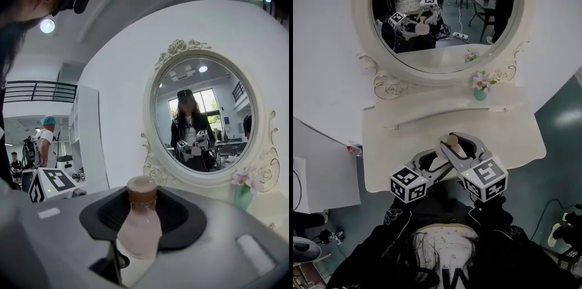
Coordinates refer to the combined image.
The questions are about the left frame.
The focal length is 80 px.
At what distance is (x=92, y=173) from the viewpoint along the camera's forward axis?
0.815m

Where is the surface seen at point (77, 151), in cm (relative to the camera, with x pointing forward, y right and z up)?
(120.8, -112.8, -11.9)

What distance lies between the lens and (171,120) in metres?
0.408

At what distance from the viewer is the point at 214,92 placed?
0.284 m

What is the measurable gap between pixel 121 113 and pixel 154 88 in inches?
12.69

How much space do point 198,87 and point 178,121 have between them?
0.640 feet

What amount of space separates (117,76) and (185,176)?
89.9 centimetres

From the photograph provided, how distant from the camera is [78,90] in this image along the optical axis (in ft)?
2.484

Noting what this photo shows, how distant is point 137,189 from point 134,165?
20.04 inches

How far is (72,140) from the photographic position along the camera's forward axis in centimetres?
119.9

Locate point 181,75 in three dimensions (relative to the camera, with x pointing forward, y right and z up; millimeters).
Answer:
(340, 189, 344)

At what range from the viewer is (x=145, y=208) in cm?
9.4

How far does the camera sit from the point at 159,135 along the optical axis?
44.2 cm

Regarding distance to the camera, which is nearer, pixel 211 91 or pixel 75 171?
pixel 211 91

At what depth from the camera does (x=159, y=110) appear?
16.94 inches

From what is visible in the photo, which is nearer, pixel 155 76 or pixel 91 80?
pixel 155 76

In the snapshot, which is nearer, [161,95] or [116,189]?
[116,189]
